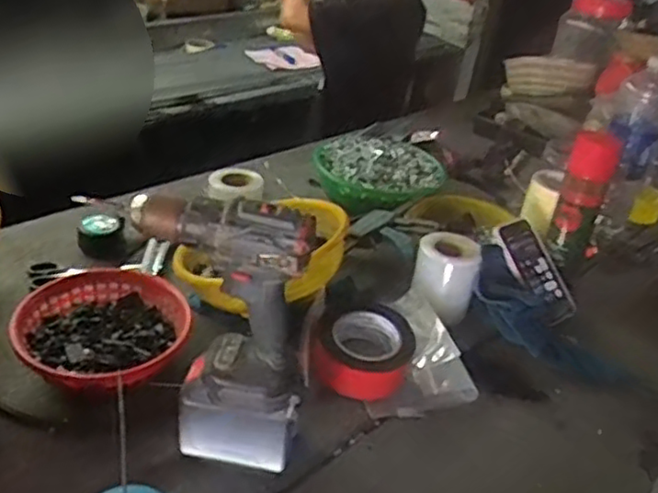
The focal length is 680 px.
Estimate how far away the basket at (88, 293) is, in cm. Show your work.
Edge pixels: (8, 329), (191, 329)
Physical size ≈ 21.8 cm
Apparent size = 191 − 8 = 183 px
Depth = focal length × physical size / apparent size = 680 × 21.8 / 183 = 81.0 cm
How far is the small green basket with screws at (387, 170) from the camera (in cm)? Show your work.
Edge pixels: (320, 184), (440, 162)
Physical size ≈ 21.9 cm
Apparent size = √((440 − 320)² + (184 − 162)²) = 122 px
Depth = focal length × physical size / apparent size = 680 × 21.9 / 122 = 122.1 cm
